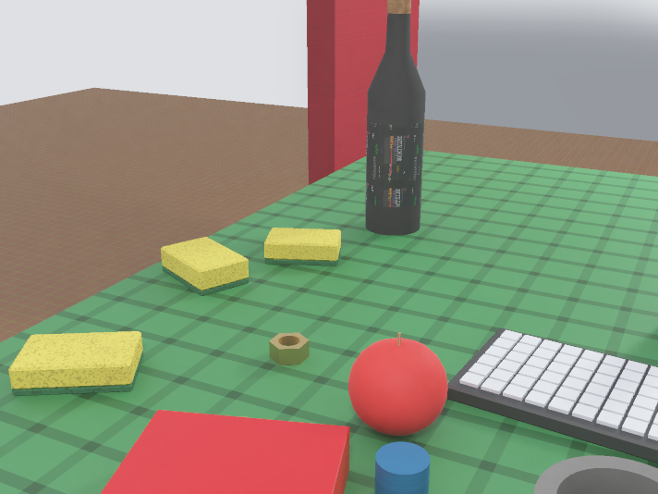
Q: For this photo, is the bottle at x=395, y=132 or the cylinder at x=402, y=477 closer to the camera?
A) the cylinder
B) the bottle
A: A) the cylinder
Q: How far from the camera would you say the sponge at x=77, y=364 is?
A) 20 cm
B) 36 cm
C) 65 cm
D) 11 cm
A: C) 65 cm
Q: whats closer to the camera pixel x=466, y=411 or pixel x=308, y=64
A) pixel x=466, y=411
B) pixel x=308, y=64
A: A) pixel x=466, y=411
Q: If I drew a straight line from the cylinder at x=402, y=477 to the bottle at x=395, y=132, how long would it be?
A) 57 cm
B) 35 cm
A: A) 57 cm
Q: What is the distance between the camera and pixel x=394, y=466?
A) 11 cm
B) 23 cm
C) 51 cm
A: C) 51 cm
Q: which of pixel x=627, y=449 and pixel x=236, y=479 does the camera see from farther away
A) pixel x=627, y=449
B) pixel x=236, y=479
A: A) pixel x=627, y=449
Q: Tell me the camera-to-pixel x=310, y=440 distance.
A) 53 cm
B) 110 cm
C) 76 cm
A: A) 53 cm
